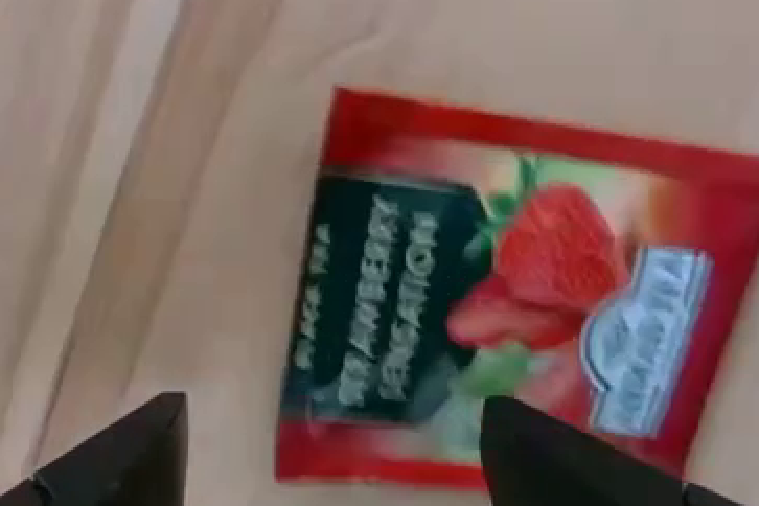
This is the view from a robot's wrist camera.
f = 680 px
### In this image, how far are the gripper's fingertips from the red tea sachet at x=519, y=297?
Estimated at 3.6 centimeters.

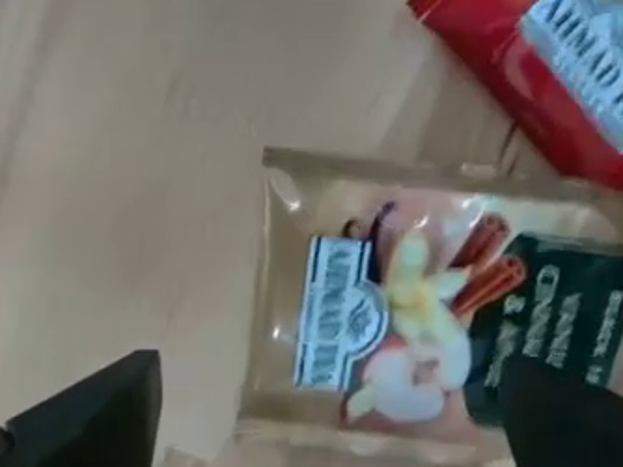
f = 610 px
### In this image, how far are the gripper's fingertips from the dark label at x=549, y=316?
Estimated at 4.6 centimeters.

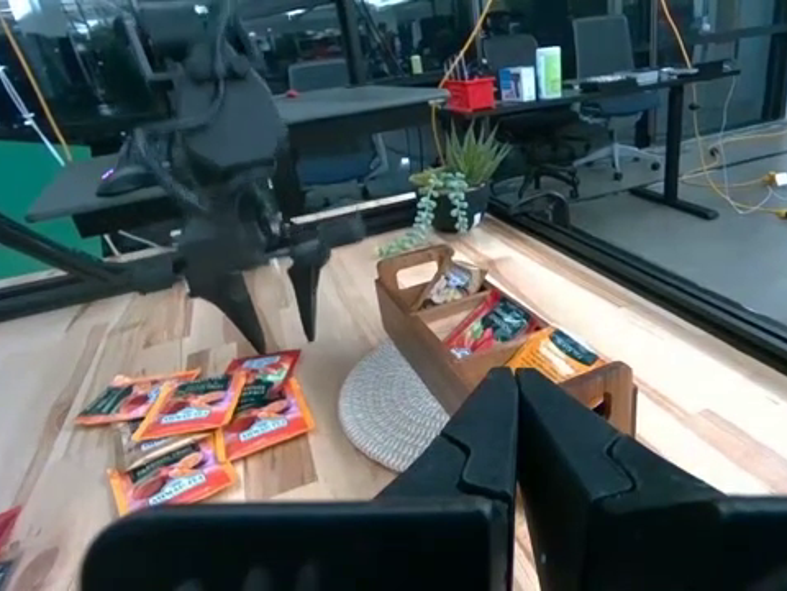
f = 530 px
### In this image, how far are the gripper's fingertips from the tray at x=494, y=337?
Estimated at 26.6 centimeters.

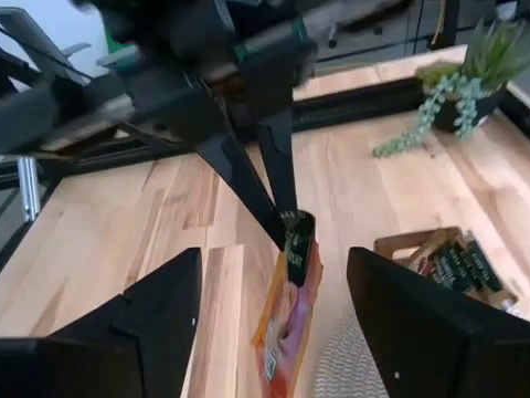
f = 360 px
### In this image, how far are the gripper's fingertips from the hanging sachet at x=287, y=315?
Estimated at 2.5 centimeters.

